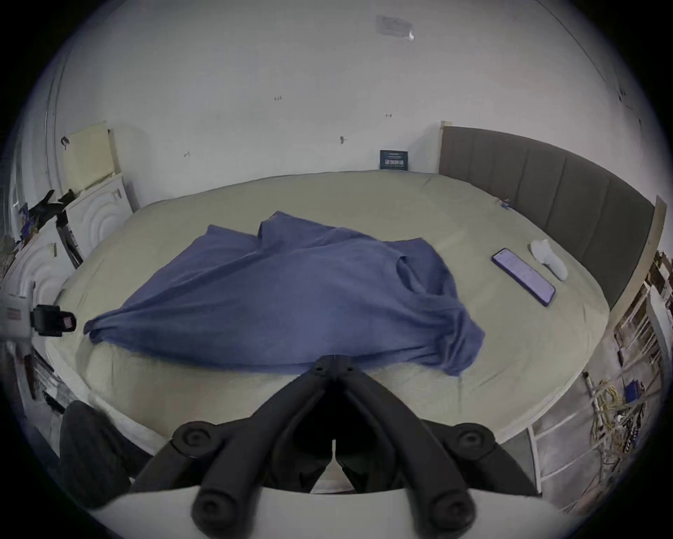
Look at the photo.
distance from camera to the spot at pixel (349, 225) in centimetres?
44.9
the depth at the spot at pixel (435, 120) in centimetres?
86.8
how much further back is the spot at pixel (205, 195) compared to the spot at pixel (175, 380)
Give it in centimetres.
68.7
Determine the distance from the spot at pixel (435, 120) to the spot at pixel (205, 195). Give it in centimetres.
137.1
Roughly how much farther back than the spot at pixel (234, 363) is the spot at pixel (390, 109) in centimetres?
66.2
What depth does the camera see the spot at pixel (188, 177) at in centimetres?
96.9
How far is it from the spot at pixel (349, 225) over to the spot at pixel (175, 380) in centimetres?
43.4
How long would a straight line from the spot at pixel (390, 109) to the spot at pixel (234, 363) be in centimetres?
127.2
